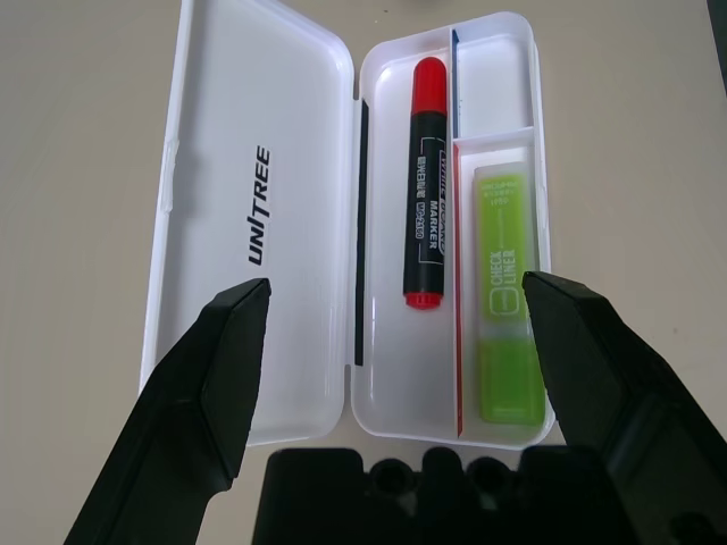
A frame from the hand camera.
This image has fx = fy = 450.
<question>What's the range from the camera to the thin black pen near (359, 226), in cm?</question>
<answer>~22.2 centimetres</answer>
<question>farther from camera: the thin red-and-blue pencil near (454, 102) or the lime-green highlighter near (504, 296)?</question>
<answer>the thin red-and-blue pencil</answer>
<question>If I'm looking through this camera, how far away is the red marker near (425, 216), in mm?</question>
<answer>~204 millimetres</answer>
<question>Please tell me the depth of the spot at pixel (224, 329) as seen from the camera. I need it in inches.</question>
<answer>~3.7 inches</answer>
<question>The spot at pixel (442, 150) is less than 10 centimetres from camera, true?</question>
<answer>no</answer>
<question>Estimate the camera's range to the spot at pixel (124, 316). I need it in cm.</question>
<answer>~28.1 centimetres</answer>
